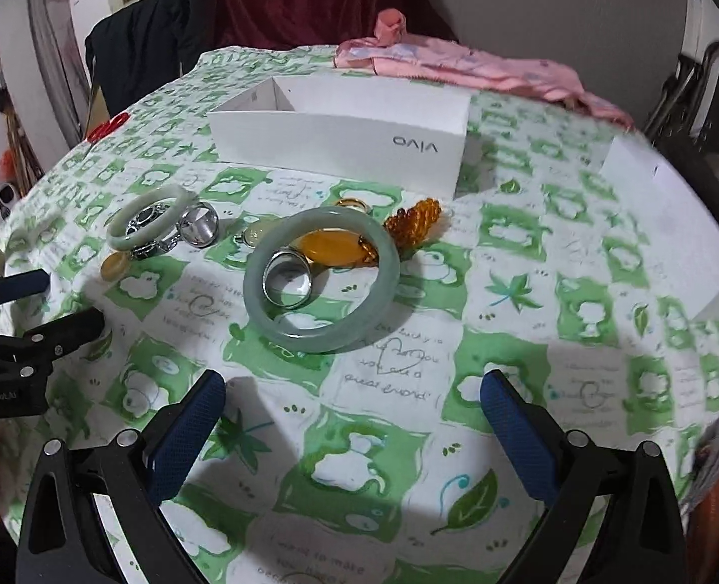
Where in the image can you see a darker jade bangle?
(322, 278)

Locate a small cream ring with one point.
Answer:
[115, 265]

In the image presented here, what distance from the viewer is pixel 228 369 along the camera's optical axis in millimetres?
117

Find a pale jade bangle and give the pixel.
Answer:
(149, 216)

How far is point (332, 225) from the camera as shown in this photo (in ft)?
0.486

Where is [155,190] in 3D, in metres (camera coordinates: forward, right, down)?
(0.192, -0.158, -0.078)

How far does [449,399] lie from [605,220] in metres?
0.191

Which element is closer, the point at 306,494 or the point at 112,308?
the point at 306,494

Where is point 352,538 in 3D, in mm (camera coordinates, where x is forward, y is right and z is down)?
(80, -2, 84)

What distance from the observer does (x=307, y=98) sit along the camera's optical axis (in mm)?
243

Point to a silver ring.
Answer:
[288, 277]

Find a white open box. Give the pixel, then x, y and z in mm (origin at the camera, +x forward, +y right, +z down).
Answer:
(345,135), at (169, -8, -95)

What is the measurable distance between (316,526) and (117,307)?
150 millimetres

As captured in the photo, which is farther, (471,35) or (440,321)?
(471,35)

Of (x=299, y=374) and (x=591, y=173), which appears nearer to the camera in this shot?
(x=299, y=374)

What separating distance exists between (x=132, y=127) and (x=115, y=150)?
85 millimetres

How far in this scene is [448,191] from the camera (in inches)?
6.99

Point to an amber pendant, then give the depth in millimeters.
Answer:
(334,249), 145 millimeters

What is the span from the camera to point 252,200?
0.601ft

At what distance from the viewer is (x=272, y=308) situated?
0.449 ft

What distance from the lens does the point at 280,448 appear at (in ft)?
0.326

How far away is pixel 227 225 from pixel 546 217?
20.4 centimetres

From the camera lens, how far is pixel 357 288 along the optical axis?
0.142m
